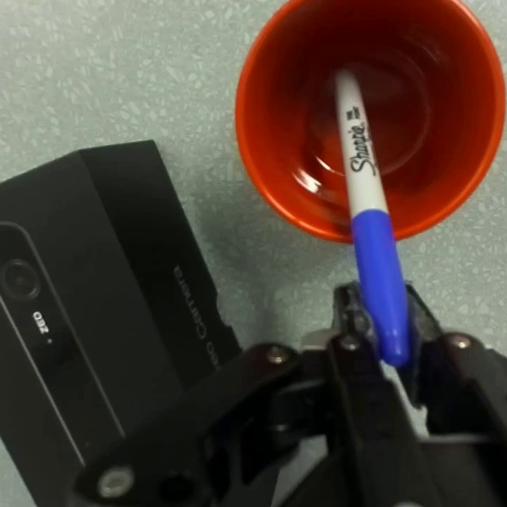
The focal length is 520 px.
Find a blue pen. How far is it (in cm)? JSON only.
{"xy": [383, 287], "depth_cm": 15.1}
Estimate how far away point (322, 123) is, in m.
0.241
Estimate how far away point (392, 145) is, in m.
0.240
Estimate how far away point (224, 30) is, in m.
0.253
